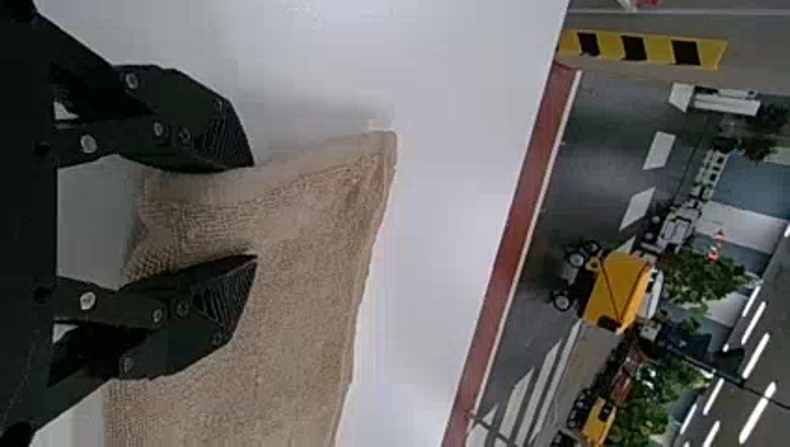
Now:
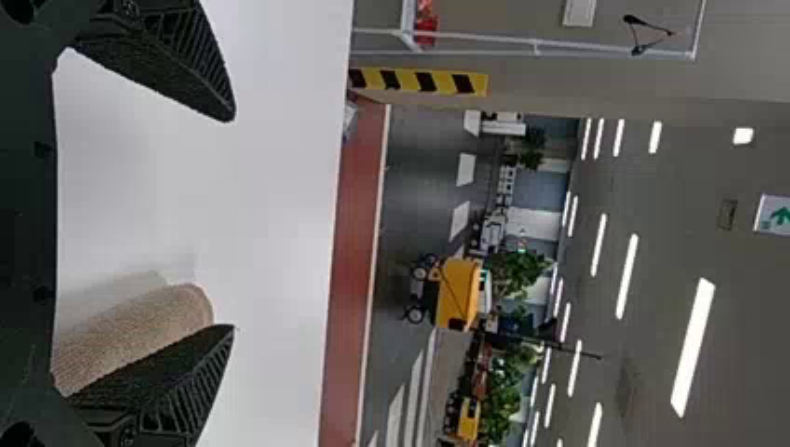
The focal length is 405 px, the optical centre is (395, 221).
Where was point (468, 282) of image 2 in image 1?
[634, 281]
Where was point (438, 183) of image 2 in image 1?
[620, 163]
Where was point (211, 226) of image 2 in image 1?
[376, 241]
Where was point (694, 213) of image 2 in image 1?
out of view
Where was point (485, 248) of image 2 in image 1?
[662, 245]
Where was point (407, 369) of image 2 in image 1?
[541, 353]
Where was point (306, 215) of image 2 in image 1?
[474, 225]
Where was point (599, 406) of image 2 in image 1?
out of view
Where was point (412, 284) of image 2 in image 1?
[565, 269]
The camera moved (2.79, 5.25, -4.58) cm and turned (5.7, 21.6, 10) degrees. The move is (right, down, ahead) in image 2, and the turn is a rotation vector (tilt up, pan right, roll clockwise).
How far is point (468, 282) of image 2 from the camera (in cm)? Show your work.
Same point in image 1: (634, 281)
Lens distortion: small
Without the rotation = (634, 281) rotated by (-5.7, -21.6, -10) degrees = (470, 287)
Disparity in y = 287 − 282 = 5 px, too small to triangulate
Depth ≈ 433.0 cm
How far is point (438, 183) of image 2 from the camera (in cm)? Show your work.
Same point in image 1: (620, 163)
Lens distortion: small
Without the rotation = (620, 163) rotated by (-5.7, -21.6, -10) degrees = (439, 187)
Disparity in y = 187 − 183 = 4 px, too small to triangulate
Depth ≈ 534.8 cm
